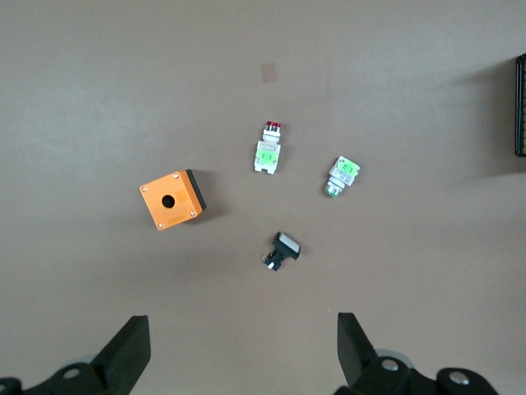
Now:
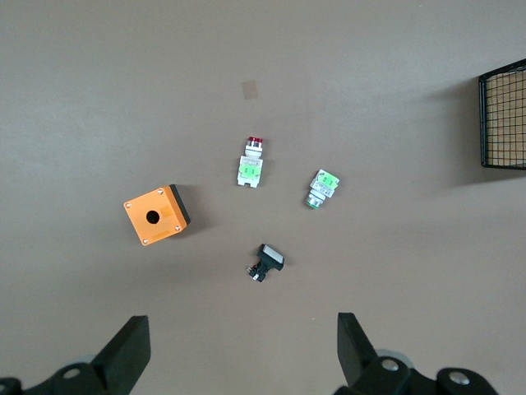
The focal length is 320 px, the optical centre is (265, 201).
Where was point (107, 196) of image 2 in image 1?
[124, 180]
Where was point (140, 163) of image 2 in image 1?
[156, 147]
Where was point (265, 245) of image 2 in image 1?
[281, 233]
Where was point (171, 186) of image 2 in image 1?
[187, 171]
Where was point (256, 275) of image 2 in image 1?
[272, 263]
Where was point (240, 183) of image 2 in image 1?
[257, 169]
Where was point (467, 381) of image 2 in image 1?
on the gripper
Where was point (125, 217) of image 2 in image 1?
[141, 201]
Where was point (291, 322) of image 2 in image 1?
[306, 312]
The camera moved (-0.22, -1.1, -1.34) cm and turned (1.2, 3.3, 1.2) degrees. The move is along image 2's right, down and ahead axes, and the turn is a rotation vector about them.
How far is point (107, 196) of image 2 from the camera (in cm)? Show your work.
Match in image 1: (124, 180)
Lens distortion: small
Corrected for the turn = (124, 180) rotated by (-1.2, -3.3, -1.2) degrees = (101, 189)
Parallax in y = 189 − 196 = -7 px, too small to triangulate
Estimated depth ≈ 56.6 cm
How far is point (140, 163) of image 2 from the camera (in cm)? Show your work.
Match in image 1: (156, 147)
Lens distortion: small
Corrected for the turn = (156, 147) rotated by (-1.2, -3.3, -1.2) degrees = (134, 155)
Parallax in y = 155 − 163 = -8 px, too small to triangulate
Estimated depth ≈ 55.8 cm
